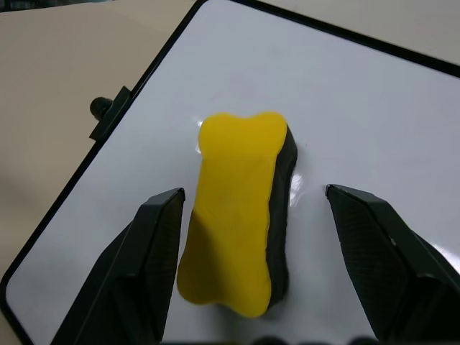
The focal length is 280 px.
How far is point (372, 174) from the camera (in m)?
0.11
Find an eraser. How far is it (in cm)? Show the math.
Position in the image: (237, 238)
Opposite edges: (228, 307), (257, 114)
Span in the image = sqrt((257 - 228)^2 + (307 - 114)^2) = 195 px
Physical span: about 6.9 cm
Distance = focal length * physical span / span in the image = 280 * 6.9 / 195 = 9.9 cm
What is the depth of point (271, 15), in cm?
14.6
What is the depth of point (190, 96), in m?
0.14
